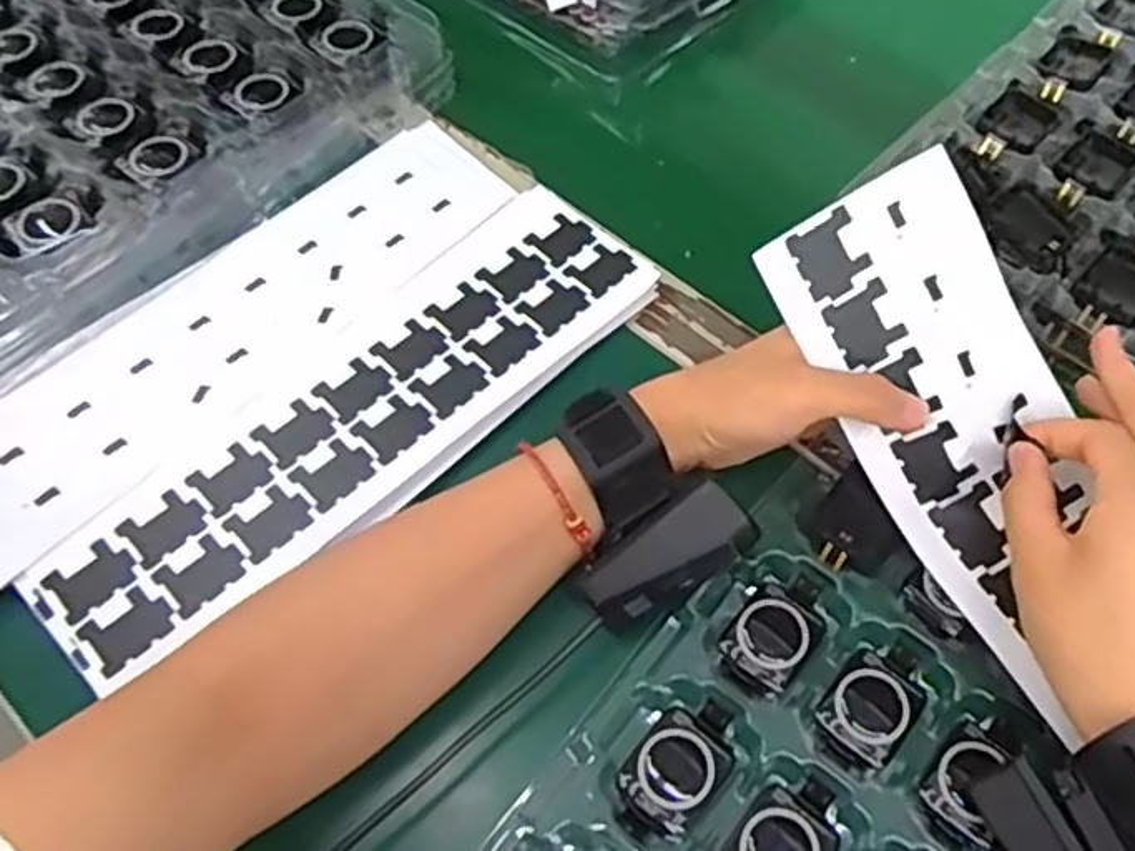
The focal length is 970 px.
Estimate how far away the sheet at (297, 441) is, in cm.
44.8
